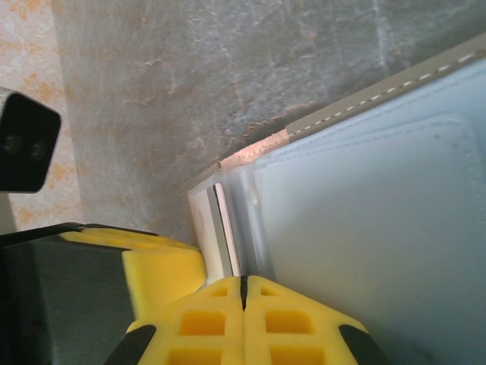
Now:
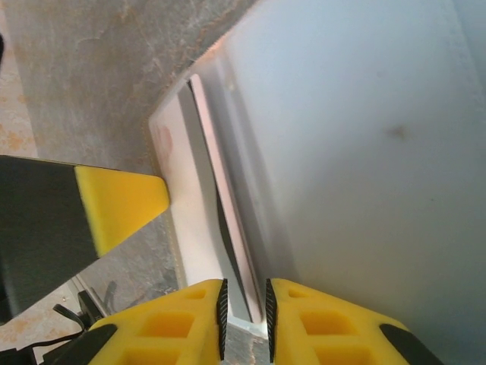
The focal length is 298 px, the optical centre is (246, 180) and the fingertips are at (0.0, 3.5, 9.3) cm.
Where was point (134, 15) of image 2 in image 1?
[180, 94]
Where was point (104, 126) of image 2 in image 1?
[144, 182]
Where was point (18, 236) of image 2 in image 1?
[68, 319]
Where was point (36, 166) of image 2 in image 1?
[88, 250]
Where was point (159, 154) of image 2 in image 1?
[196, 227]
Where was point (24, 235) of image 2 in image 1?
[74, 318]
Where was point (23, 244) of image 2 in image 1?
[72, 327]
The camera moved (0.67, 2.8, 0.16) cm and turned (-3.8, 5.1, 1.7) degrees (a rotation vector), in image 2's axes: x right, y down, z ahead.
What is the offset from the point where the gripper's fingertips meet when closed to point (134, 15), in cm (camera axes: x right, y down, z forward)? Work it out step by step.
Same point in image 1: (180, 94)
Lens distortion: small
Without the rotation = (180, 94) rotated by (3.8, -5.1, -1.7) degrees = (147, 72)
Shift in y = 72 - 15 = 57 px
Pixels from centre = 72 - 180 = -108 px
Depth = (focal length * move down - pixels from centre * move ahead) / shift = (298 * 2.8 - (-108) * 0.16) / 57 = (834.4 - (-17.28)) / 57 = 851.68 / 57 = 14.9 cm
Right of the camera = (x - centre x) * depth / focal length = (134 - 246) * 14.9 / 298 = -5.6 cm
Down from the camera = (y - centre y) * depth / focal length = (15 - 180) * 14.9 / 298 = -8.2 cm
Offset = (right, down, depth) - fingertips = (-5.6, -8.2, 14.9) - (0.0, 3.5, 9.3) = (-5.6, -11.7, 5.6) cm
Is that point where the fingertips would close? no
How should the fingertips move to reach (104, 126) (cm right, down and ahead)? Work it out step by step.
Same point in image 1: (144, 182)
Lens distortion: small
Without the rotation = (144, 182) rotated by (3.8, -5.1, -1.7) degrees = (113, 165)
Shift in y = 165 - 126 = 39 px
Pixels from centre = 165 - 180 = -15 px
Depth = (focal length * move down - pixels from centre * move ahead) / shift = (298 * 2.8 - (-15) * 0.16) / 39 = (834.4 - (-2.4)) / 39 = 836.8 / 39 = 21.5 cm
Right of the camera = (x - centre x) * depth / focal length = (104 - 246) * 21.5 / 298 = -10.2 cm
Down from the camera = (y - centre y) * depth / focal length = (126 - 180) * 21.5 / 298 = -3.9 cm
Offset = (right, down, depth) - fingertips = (-10.2, -3.9, 21.5) - (0.0, 3.5, 9.3) = (-10.2, -7.4, 12.2) cm
Is that point where the fingertips would close? no
